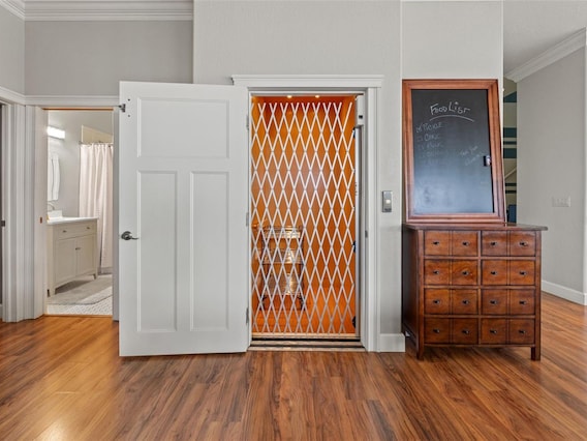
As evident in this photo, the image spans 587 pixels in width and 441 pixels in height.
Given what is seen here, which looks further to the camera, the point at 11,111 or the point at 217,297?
the point at 11,111

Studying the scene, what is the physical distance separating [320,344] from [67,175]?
452 cm

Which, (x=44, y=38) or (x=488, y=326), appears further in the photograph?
(x=44, y=38)

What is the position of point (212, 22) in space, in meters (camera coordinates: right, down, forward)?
(-0.57, -1.40, 2.89)

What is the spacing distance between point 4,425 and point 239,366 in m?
1.22

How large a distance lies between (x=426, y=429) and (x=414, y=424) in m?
0.06

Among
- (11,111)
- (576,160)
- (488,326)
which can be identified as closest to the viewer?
(488,326)

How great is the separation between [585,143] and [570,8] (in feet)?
4.15

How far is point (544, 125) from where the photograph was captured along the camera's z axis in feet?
15.2

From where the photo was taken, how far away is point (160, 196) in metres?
2.75

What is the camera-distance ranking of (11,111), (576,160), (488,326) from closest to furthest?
1. (488,326)
2. (11,111)
3. (576,160)

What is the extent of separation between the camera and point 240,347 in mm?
2792

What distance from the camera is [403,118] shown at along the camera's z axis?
3.05 meters

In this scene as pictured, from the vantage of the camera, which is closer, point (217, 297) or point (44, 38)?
point (217, 297)

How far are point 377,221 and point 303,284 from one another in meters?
1.15

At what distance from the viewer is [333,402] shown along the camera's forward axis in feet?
7.02

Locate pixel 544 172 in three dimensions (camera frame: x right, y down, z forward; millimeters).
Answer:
(2837, -544, 4667)

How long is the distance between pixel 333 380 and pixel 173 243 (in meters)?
1.35

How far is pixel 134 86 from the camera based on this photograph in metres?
2.71

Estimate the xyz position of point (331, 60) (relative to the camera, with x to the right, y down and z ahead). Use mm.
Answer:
(266, -1131, 2909)

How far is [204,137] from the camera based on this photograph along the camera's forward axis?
2.75 m

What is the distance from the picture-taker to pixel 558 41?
4.22m

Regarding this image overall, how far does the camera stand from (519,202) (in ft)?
17.0
